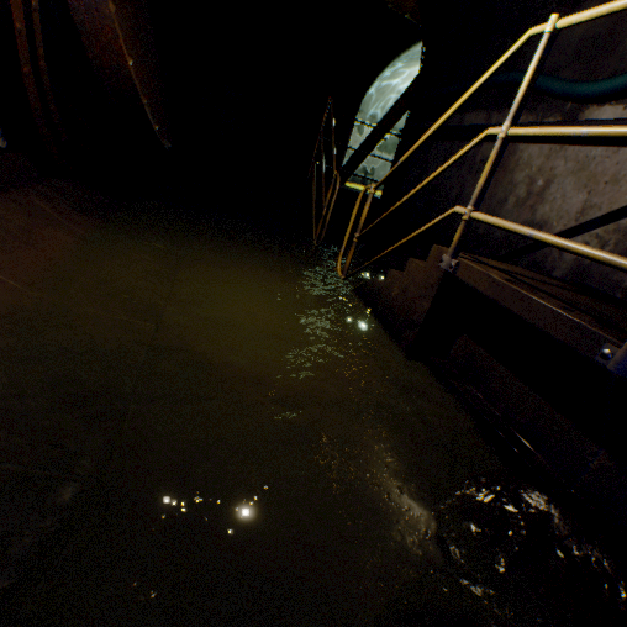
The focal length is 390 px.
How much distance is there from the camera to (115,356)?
6.43ft

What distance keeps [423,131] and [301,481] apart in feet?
19.6

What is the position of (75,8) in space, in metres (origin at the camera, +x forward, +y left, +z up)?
(2.71, 1.63, 2.08)

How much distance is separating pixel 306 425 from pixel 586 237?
2.82 meters

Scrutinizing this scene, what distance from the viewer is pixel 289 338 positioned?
10.2 feet

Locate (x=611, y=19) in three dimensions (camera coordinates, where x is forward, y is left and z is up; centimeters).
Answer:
(354, -242, 239)

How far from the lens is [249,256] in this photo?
5051 mm

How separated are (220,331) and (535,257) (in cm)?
295

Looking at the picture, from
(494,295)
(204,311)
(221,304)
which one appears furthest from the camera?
(221,304)

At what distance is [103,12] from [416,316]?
9.94 ft

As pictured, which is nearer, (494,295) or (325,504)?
(325,504)

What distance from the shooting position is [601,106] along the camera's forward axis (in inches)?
138

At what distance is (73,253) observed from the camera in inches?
112

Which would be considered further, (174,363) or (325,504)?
(174,363)

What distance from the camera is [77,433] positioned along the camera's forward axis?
143cm

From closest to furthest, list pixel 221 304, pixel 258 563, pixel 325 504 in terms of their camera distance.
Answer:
pixel 258 563
pixel 325 504
pixel 221 304

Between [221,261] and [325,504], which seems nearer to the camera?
[325,504]

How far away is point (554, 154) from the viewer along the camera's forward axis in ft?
12.7

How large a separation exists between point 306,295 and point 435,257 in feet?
5.66

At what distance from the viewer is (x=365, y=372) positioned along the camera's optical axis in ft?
9.73

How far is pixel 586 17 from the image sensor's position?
1.99 m

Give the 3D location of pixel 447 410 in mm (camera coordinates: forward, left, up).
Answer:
(2499, -828, -614)

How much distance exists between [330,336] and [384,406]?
0.97 metres
